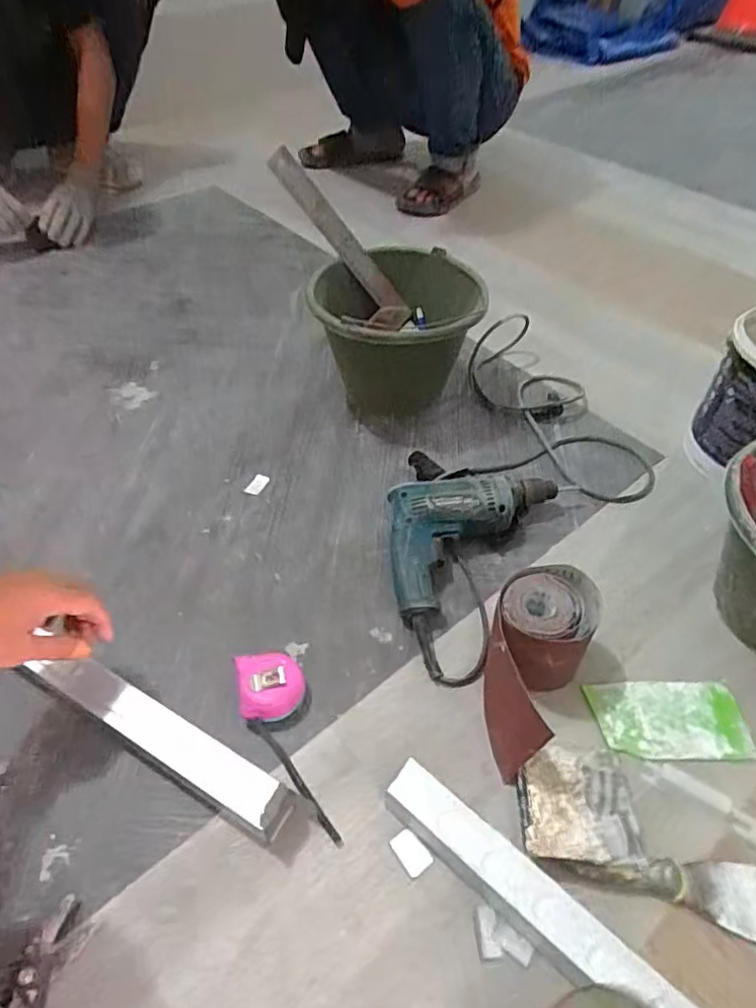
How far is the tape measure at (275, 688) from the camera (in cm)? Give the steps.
Opposite edges: (237, 687), (307, 687)
Physical size ≈ 7.1 cm
Size in the image = 307 − 237 = 70 px
Focal length ≈ 610 px
Distance from the camera = focal length × physical size ÷ size in the image = 610 × 7.1 ÷ 70 = 61.9 cm
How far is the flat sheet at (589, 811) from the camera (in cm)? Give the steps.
Opposite edges: (518, 804), (633, 804)
Physical size ≈ 10.4 cm
Size in the image = 633 − 518 = 115 px
Distance from the camera = focal length × physical size ÷ size in the image = 610 × 10.4 ÷ 115 = 55.2 cm
